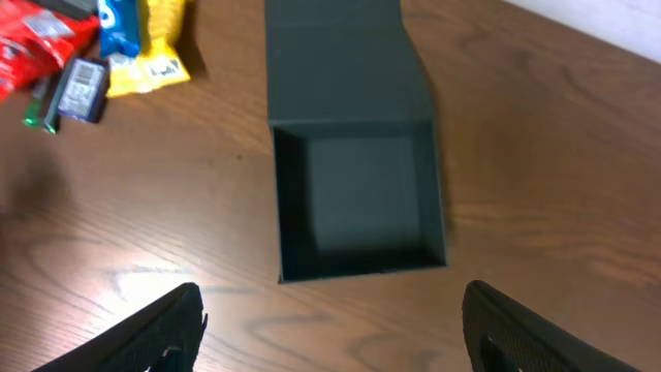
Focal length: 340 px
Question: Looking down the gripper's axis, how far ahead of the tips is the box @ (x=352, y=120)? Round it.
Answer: Still 37 centimetres.

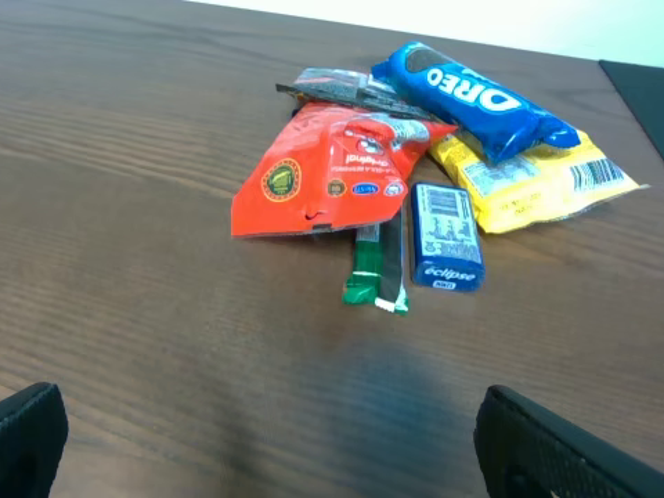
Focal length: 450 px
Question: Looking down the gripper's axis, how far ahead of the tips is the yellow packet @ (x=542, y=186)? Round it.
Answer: Still 22 centimetres.

